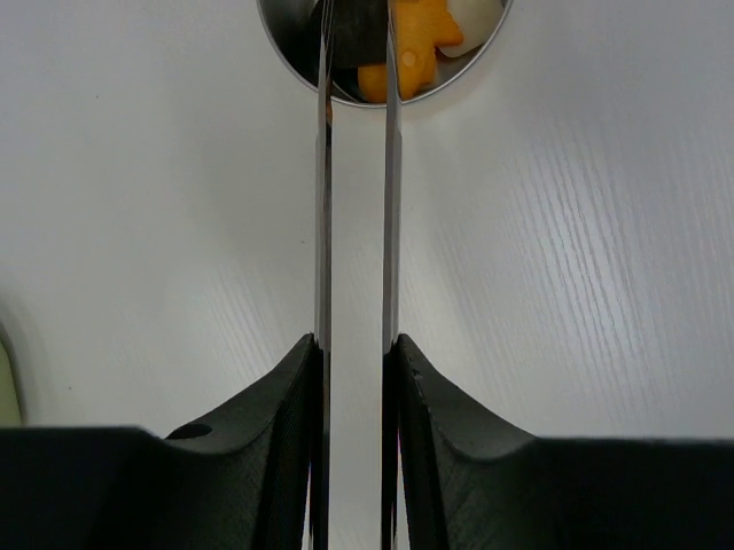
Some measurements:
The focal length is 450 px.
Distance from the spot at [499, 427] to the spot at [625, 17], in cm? 24.1
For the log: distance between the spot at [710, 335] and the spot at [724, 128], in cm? 11.0
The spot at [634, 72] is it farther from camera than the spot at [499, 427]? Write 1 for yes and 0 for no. 1
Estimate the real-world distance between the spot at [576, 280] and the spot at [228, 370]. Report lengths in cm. 23.6
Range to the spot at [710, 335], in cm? 24.7
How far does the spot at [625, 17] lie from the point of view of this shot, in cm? 22.5
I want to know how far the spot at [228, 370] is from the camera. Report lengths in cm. 31.9
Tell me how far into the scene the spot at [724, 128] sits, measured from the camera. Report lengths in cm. 22.6
